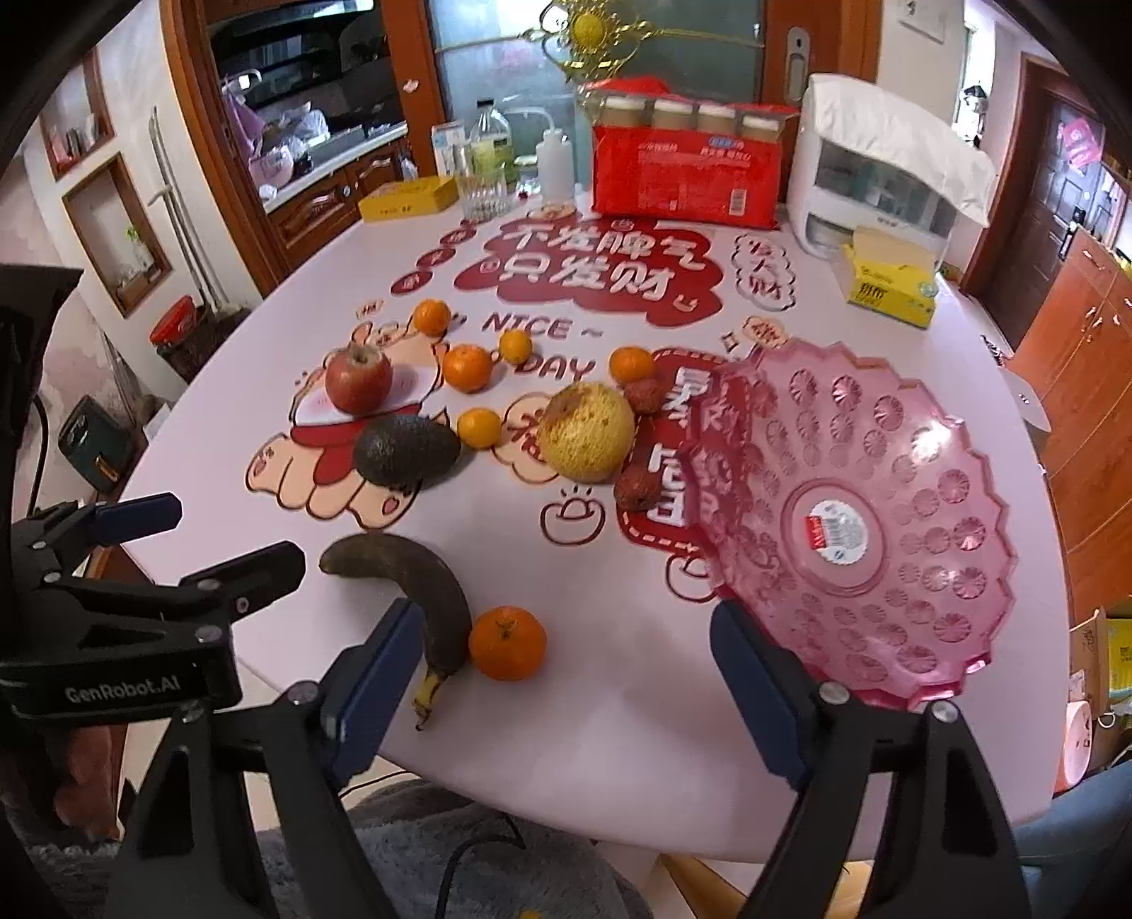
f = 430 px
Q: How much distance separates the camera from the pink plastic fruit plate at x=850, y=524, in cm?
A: around 27.4 cm
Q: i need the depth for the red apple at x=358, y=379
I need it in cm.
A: around 32.9 cm
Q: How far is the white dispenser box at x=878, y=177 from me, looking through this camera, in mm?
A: around 352 mm
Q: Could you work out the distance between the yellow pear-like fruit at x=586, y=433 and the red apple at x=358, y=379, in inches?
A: around 8.1 in
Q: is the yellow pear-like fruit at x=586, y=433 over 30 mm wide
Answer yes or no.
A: yes
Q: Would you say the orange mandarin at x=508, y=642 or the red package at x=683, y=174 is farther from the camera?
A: the red package
